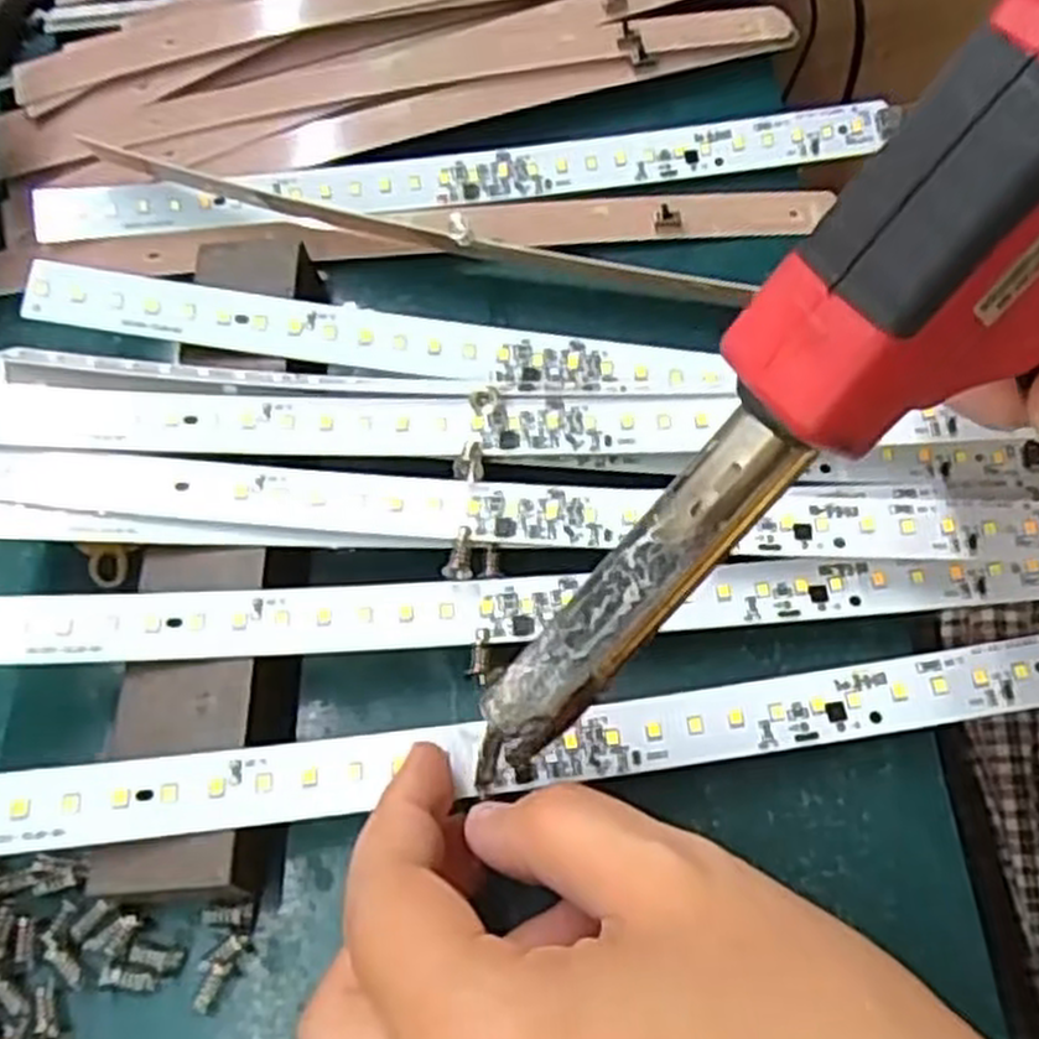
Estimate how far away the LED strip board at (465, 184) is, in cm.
33.3
